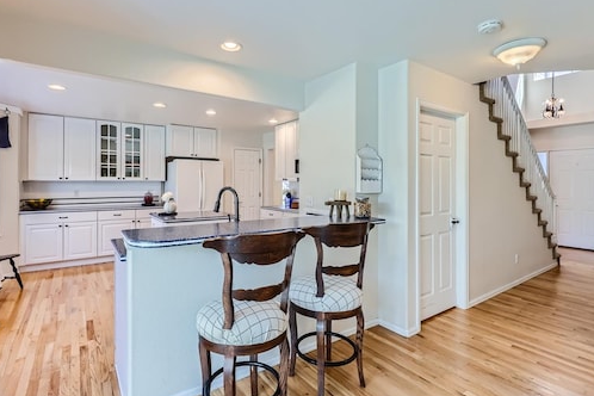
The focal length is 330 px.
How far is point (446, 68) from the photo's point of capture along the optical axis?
3037 millimetres

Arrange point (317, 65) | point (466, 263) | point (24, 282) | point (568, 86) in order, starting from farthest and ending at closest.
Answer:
point (568, 86), point (24, 282), point (466, 263), point (317, 65)

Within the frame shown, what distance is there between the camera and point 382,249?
122 inches

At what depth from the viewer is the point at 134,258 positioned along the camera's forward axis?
1805 millimetres

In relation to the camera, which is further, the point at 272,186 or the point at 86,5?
the point at 272,186

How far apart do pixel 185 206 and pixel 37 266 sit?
2.22 m

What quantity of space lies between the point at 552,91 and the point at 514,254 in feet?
14.8

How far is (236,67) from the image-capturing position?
287 cm

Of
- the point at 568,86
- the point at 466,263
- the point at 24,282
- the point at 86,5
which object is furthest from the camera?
the point at 568,86

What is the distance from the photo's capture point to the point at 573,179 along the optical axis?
6.62 metres

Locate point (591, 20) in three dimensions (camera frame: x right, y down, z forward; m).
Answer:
(1.91, -1.16, 2.18)

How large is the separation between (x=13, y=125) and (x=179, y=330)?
436cm

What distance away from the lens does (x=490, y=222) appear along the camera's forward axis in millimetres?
3873

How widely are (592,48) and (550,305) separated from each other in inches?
101

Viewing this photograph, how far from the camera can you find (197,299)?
207cm

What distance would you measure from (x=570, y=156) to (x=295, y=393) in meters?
7.28

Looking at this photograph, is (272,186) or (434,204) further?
(272,186)

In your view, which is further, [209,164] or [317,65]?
[209,164]

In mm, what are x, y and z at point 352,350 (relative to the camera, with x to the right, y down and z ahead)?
(433, 1199, 2686)

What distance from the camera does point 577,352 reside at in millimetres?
2712

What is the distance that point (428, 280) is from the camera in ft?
10.8

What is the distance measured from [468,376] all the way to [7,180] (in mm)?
5662

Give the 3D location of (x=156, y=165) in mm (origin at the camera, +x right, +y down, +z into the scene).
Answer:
(-2508, -595, 5726)
